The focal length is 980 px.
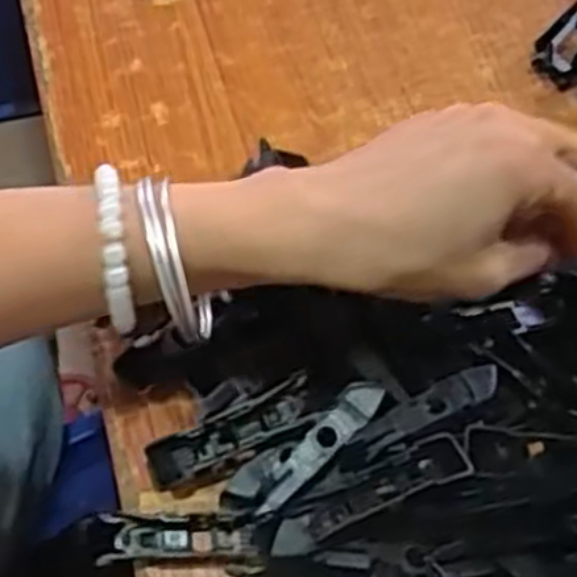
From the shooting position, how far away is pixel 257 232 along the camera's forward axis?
1.070ft

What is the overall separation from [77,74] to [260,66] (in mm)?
92

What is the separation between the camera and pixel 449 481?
371mm

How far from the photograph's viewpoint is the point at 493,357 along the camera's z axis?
387 millimetres

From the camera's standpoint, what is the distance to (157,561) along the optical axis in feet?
1.23

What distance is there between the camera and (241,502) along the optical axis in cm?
37.3

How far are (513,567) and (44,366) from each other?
33.2 cm

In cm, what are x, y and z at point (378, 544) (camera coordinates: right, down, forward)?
(3.2, 9.4, 37.1)

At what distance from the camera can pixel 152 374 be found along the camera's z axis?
406 mm

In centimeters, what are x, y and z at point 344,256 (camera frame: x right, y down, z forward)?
(1.8, -1.1, 32.5)

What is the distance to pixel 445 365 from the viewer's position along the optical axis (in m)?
0.39

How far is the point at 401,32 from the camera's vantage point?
0.51 metres

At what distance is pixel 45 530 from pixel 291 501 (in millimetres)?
507

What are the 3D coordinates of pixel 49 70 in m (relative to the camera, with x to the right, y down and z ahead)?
(-0.120, -0.109, 0.474)

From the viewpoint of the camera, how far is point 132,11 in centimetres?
49.6
